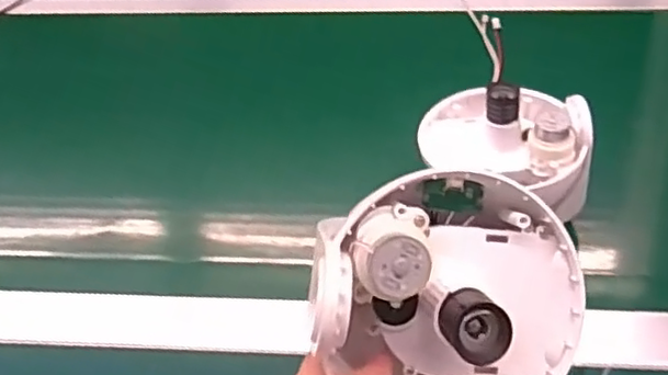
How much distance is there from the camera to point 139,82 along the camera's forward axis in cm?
94.0

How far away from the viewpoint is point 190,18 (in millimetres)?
919

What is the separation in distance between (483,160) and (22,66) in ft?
2.32

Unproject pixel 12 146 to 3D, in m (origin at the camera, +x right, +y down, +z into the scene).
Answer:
(-0.418, -0.062, 0.957)

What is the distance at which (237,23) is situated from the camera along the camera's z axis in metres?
0.93

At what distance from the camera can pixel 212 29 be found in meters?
0.93

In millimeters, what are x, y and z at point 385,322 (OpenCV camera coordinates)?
(24, 56, 301)

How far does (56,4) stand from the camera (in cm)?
88.9

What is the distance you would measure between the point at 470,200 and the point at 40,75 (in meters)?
0.78

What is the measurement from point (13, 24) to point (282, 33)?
0.34 meters

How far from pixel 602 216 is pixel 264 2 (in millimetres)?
580

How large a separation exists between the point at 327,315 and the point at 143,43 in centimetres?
74.1

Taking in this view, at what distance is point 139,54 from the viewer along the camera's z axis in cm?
92.7

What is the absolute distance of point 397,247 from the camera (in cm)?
26.9

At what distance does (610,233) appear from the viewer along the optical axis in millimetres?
999

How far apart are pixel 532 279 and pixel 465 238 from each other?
1.44 inches

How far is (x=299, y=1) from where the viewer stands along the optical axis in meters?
0.92

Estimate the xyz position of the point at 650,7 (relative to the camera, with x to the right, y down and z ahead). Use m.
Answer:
(0.384, -0.217, 0.762)
